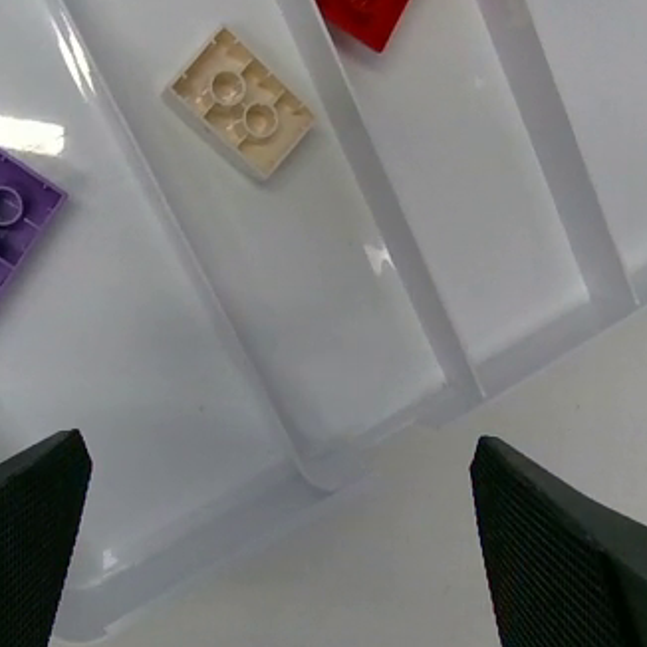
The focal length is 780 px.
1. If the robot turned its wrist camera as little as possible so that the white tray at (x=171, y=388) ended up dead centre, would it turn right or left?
Left
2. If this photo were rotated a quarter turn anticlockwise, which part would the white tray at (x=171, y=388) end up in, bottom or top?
Bottom
